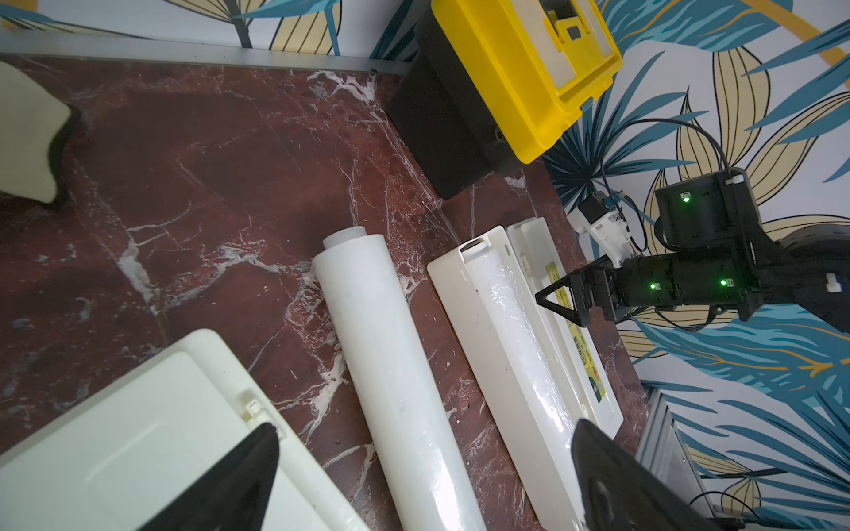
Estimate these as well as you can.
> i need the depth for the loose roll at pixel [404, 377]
0.247 meters
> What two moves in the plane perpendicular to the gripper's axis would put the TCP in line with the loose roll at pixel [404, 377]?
left by 0.016 meters, down by 0.102 meters
